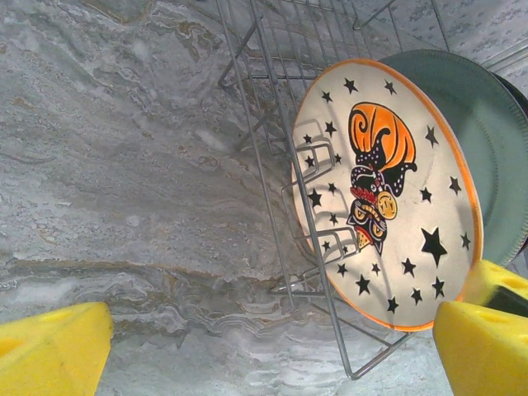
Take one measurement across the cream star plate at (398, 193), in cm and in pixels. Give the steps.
Actual size ≈ 19.2 cm
Edges: (358, 59), (425, 328)
Size in the image = √((425 − 358)² + (328 − 59)²) = 277 px
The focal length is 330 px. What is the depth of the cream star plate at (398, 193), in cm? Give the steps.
Distance = focal length × actual size ÷ size in the image = 330 × 19.2 ÷ 277 = 22.9 cm
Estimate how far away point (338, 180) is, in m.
0.278
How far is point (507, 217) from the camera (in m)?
0.229
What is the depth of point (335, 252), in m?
0.289
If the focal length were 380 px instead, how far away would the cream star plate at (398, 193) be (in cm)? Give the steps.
Distance = focal length × actual size ÷ size in the image = 380 × 19.2 ÷ 277 = 26.3 cm
